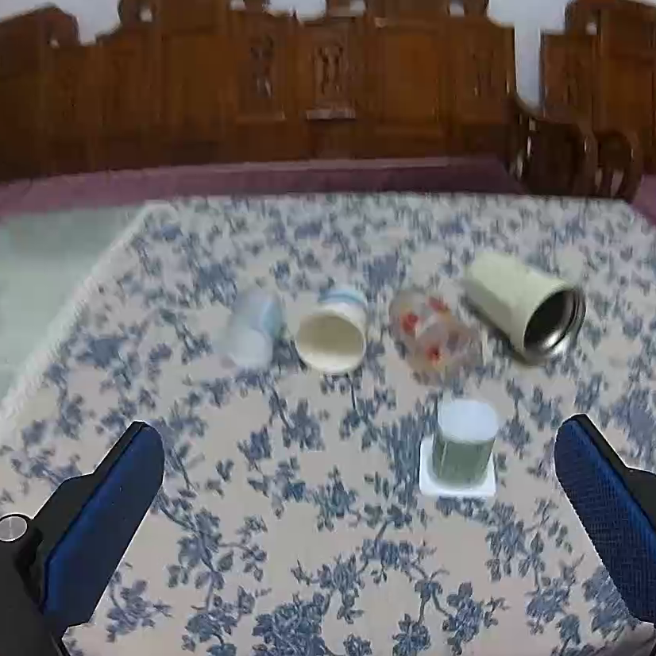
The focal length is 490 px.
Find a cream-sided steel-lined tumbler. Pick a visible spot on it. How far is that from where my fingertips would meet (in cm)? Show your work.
Where the fingertips would meet: pixel (360, 412), depth ≈ 13.1 cm
Cream-sided steel-lined tumbler: pixel (526, 315), depth ≈ 46.5 cm
Forward = object depth − fingertip depth = 46.5 − 13.1 = 33.4 cm
Right of the fingertips ≈ 16.4 cm
Down from the fingertips ≈ -0.5 cm
Straight-line distance = √(forward² + right² + down²) = √(33.4² + 16.4² + (-0.5)²) = 37.2 cm
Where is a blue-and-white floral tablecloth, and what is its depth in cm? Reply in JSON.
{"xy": [329, 588], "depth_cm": 29.0}
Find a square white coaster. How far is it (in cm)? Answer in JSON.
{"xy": [438, 489], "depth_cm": 36.7}
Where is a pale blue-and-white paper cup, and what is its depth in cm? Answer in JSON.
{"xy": [253, 329], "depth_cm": 47.8}
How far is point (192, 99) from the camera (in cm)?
144.9
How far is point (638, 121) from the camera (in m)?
1.479
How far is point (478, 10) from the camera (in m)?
1.376
